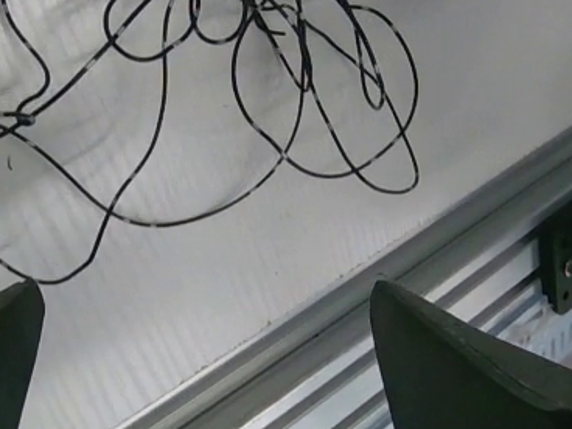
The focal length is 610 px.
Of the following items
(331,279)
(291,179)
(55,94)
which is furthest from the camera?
(331,279)

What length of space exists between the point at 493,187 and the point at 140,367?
0.736 feet

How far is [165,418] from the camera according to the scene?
0.263 meters

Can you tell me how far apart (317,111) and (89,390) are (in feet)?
0.497

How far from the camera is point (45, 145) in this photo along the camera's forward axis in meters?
0.202

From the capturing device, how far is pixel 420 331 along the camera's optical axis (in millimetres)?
120

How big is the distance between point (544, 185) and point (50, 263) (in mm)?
302

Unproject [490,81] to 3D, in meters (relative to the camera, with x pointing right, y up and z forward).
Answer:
(0.104, 0.068, 0.334)

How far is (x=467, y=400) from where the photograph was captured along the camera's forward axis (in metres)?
0.099

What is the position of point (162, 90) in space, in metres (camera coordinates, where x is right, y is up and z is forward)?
(-0.047, 0.045, 0.223)

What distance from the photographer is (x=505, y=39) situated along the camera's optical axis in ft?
1.093

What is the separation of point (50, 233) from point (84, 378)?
0.063 meters

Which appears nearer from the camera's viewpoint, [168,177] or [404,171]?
[168,177]

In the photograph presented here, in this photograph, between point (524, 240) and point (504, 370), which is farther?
point (524, 240)

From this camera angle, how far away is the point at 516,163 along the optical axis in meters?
0.369

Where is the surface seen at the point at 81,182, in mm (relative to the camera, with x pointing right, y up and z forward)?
(-75, 11, 213)

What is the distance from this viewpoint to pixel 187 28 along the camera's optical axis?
22.3 cm

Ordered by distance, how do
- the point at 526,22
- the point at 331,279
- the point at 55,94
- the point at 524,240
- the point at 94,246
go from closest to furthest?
the point at 55,94
the point at 94,246
the point at 331,279
the point at 526,22
the point at 524,240

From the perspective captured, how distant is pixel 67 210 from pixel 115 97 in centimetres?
4.4

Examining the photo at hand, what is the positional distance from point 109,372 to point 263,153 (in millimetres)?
110

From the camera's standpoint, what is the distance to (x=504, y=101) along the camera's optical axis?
0.346 m

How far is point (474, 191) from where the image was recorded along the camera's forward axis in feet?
1.156

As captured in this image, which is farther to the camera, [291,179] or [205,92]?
[291,179]
